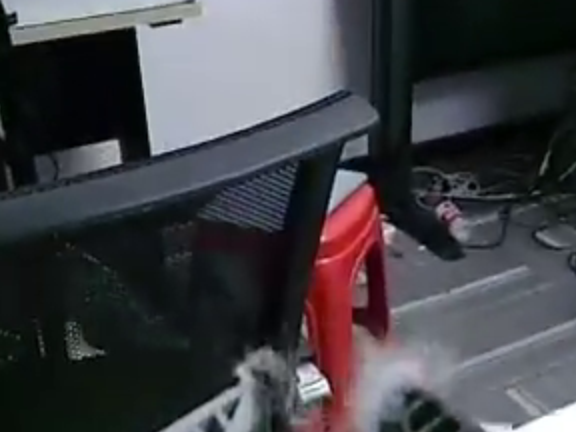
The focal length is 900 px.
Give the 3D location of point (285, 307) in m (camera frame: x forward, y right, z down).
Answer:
(0.678, -0.002, 0.069)

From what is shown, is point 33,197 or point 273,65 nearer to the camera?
point 33,197

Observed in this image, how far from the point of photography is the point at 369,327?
6.104 feet

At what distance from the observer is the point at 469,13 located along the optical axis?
2.42 metres

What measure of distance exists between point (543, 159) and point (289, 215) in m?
2.21

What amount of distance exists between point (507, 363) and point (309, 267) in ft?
4.24

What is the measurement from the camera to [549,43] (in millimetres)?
2569

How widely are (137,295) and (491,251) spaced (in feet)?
6.00

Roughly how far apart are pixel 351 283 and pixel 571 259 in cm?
89.3

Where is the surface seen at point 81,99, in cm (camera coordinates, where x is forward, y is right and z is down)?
(178.4, -40.3, -22.8)

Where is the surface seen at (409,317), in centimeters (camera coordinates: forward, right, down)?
(203.8, 27.5, 23.0)

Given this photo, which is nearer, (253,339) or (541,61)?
(253,339)

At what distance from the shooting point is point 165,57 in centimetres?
222.1

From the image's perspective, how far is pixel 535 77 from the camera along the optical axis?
2620mm

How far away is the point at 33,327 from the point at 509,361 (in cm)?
152.0

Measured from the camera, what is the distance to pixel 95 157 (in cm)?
190.4

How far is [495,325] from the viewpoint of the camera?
6.543 ft

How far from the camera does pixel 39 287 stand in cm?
48.8

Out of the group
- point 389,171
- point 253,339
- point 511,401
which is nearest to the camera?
point 253,339

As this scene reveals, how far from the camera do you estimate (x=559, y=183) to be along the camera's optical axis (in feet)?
8.12

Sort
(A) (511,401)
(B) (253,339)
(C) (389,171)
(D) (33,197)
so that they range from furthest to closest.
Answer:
(C) (389,171), (A) (511,401), (B) (253,339), (D) (33,197)

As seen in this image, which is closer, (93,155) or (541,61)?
(93,155)

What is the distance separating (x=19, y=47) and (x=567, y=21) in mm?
1610
